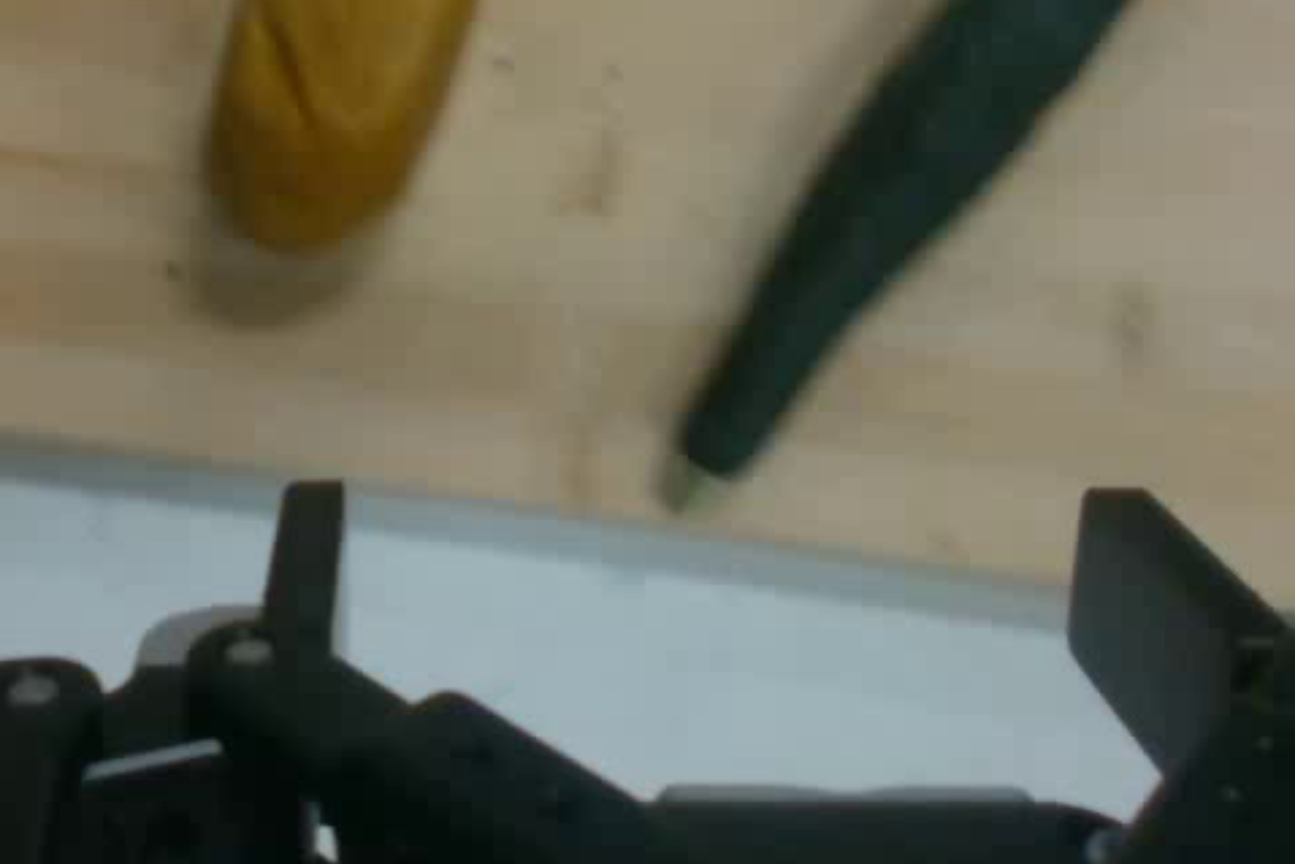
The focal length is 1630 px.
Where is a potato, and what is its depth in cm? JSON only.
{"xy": [358, 1], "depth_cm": 35.8}
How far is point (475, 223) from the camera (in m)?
0.396
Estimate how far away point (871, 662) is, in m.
0.358
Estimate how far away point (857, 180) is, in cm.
37.7
